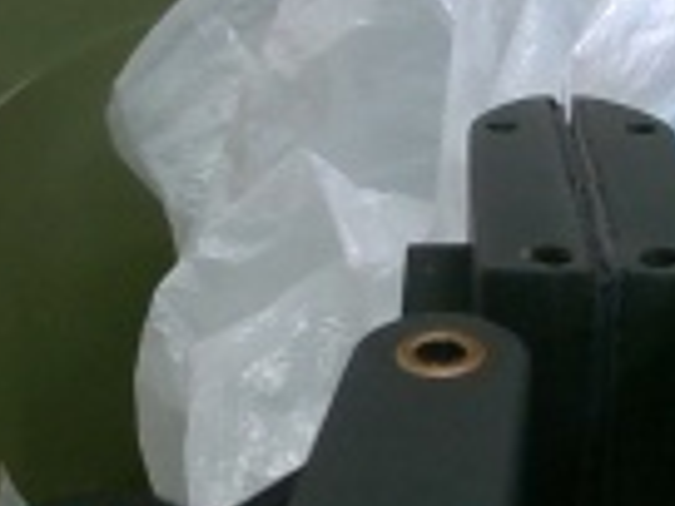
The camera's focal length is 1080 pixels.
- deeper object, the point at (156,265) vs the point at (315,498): The point at (156,265).
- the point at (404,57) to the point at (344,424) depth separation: 8.9 cm.
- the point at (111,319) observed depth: 26.8 cm.
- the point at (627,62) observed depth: 14.1 cm.
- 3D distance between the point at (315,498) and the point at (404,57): 10.5 cm.
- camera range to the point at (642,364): 8.5 cm.
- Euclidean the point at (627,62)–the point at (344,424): 8.9 cm.
